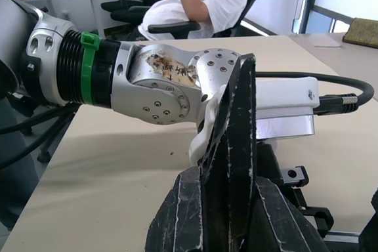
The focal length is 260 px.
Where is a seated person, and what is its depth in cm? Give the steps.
Position in the image: (204, 11)
Edges: (144, 16), (240, 14)
Span in pixels = √((240 − 144)² + (16 − 14)²) = 96 px
Actual span ≈ 45.0 cm
Depth = focal length × actual span / span in pixels = 260 × 45.0 / 96 = 121.9 cm
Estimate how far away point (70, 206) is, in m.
0.209
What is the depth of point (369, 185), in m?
0.224
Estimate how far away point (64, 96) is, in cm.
20.4
